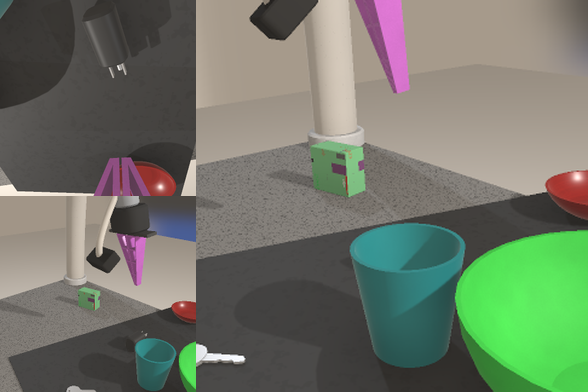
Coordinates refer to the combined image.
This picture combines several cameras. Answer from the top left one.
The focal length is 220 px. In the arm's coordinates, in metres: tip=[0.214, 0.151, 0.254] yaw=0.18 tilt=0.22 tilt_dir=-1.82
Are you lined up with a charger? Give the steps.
Charger: pixel (106, 35)
Where the gripper would land: (131, 35)
Error right in the image ≈ -0.019 m
Error up in the image ≈ 0.014 m
Image right, in the arm's axes = (cos(yaw), sin(yaw)) = (cos(0.18), sin(0.18)) = (0.984, 0.179)
Image up, in the arm's axes = (-sin(yaw), cos(yaw)) = (-0.179, 0.984)
Move = error right × image right + error up × image up = -0.019 × (0.984, 0.179) + 0.014 × (-0.179, 0.984) = (-0.021, 0.010) m
Goal = tip + move = (0.214, 0.151) + (-0.021, 0.010) = (0.193, 0.161) m
Length of the move = √((-0.021)² + 0.010²) = 0.023 m
Lined up (within 0.02 m)? 0.023 ≥ 0.02, so no
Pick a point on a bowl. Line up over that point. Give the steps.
Bowl: pixel (152, 181)
Where the gripper would land: (131, 35)
Error right in the image ≈ 0.041 m
Error up in the image ≈ -0.246 m
Image right, in the arm's axes = (cos(yaw), sin(yaw)) = (cos(0.18), sin(0.18)) = (0.984, 0.179)
Image up, in the arm's axes = (-sin(yaw), cos(yaw)) = (-0.179, 0.984)
Move = error right × image right + error up × image up = 0.041 × (0.984, 0.179) + (-0.246) × (-0.179, 0.984) = (0.084, -0.235) m
Goal = tip + move = (0.214, 0.151) + (0.084, -0.235) = (0.298, -0.084) m
Length of the move = √(0.084² + (-0.235)²) = 0.250 m
Lined up to begin with (within 0.02 m)? 0.250 ≥ 0.02, so no
